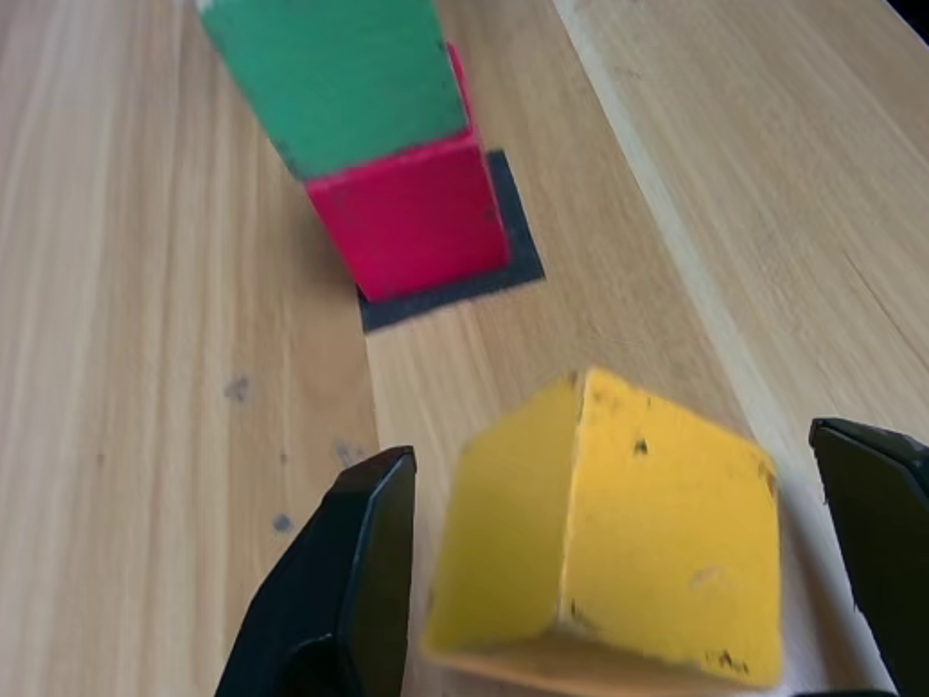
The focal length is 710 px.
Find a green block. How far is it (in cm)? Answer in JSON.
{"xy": [345, 79], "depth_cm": 14.0}
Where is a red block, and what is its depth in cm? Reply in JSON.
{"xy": [410, 218], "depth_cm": 17.1}
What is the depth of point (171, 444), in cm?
18.0
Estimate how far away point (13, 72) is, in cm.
28.6
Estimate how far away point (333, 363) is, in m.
0.185
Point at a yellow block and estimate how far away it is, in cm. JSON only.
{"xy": [610, 564], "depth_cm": 10.4}
